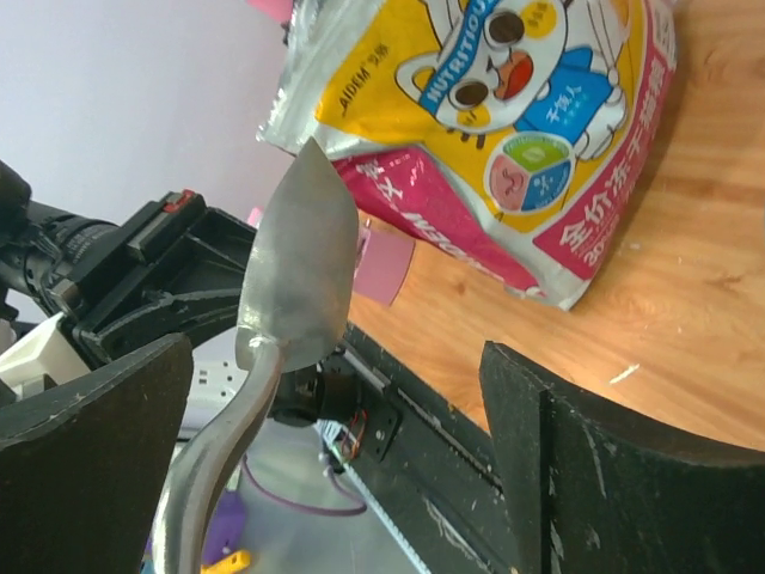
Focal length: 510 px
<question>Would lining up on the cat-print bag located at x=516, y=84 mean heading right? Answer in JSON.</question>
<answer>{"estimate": true}</answer>
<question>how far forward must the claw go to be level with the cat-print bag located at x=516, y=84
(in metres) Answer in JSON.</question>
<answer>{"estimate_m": 0.233}</answer>
